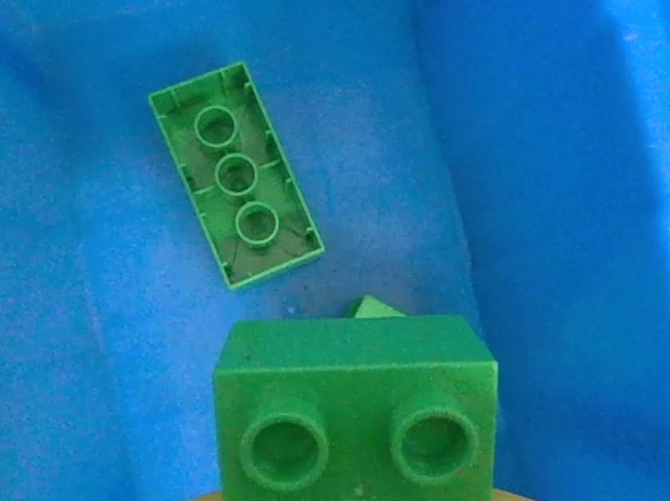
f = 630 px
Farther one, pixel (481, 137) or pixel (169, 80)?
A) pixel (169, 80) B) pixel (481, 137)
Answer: A
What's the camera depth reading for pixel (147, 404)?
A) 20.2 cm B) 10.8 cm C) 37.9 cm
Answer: A
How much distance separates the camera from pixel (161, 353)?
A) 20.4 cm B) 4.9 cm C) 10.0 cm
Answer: A
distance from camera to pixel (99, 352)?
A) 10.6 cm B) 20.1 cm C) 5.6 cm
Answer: B
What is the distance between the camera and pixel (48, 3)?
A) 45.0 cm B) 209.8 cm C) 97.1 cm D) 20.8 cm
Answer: D
